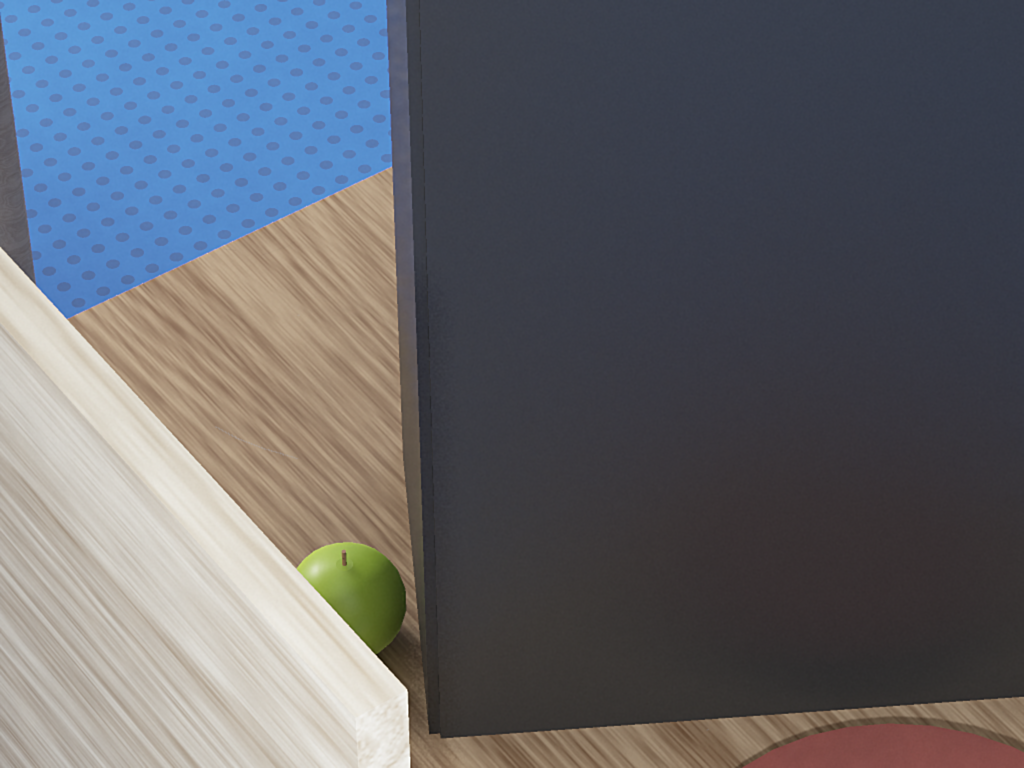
<question>Please report the distance between the lens and point (x=550, y=306).
A: 1.70 meters
B: 0.58 meters
C: 0.99 meters
D: 2.91 meters</question>
<answer>A: 1.70 meters</answer>
<question>Give me the range from the camera to point (x=315, y=195).
A: 4.57 meters
B: 9.36 meters
C: 3.19 meters
D: 6.54 meters</question>
<answer>C: 3.19 meters</answer>
<question>Estimate depth: point (x=922, y=648).
A: 2.79 meters
B: 1.89 meters
C: 1.29 meters</question>
<answer>B: 1.89 meters</answer>
<question>Give the depth of point (x=373, y=302) relative to the camera.
A: 4.36 meters
B: 8.83 meters
C: 1.06 meters
D: 2.15 meters</question>
<answer>D: 2.15 meters</answer>
<question>What's the depth to point (x=512, y=611)?
A: 1.85 meters
B: 0.84 meters
C: 0.39 meters
D: 0.18 meters</question>
<answer>A: 1.85 meters</answer>
<question>Depth ordering question: point (x=836, y=674) in front of point (x=590, y=79) relative to the camera?
A: No
B: Yes</question>
<answer>A: No</answer>
<question>How far apart are point (x=550, y=306) and point (x=922, y=648) in real space, point to point?
A: 0.22 meters
B: 0.33 meters
C: 0.15 meters</question>
<answer>B: 0.33 meters</answer>
